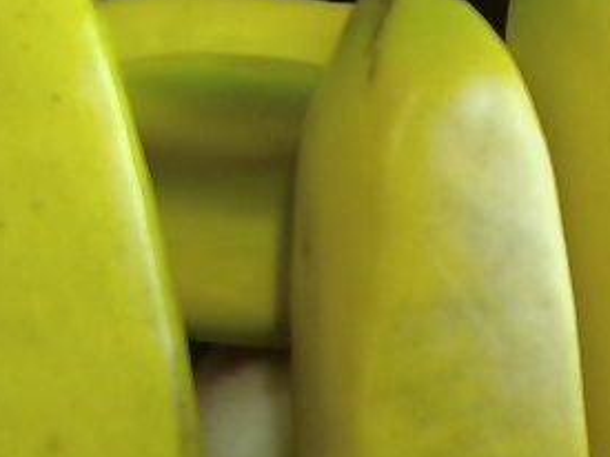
The estimated depth of the surface at 98,267 from the camera is 13 cm.
The picture puts the surface at 41,47 at a depth of 13 cm.
Between the surface at 515,12 and the surface at 191,440, the one more in the foreground is the surface at 191,440.
In this image, the depth of the surface at 238,431 is roughly 15 cm.
The depth of the surface at 362,18 is 14 cm.
Measured point to point, the surface at 191,440 and the surface at 98,267 are 3 cm apart.
In the real scene, the surface at 515,12 and the surface at 238,431 are separated by 8 cm, point to point.
Looking through the camera, the surface at 293,3 is about 19 cm away.
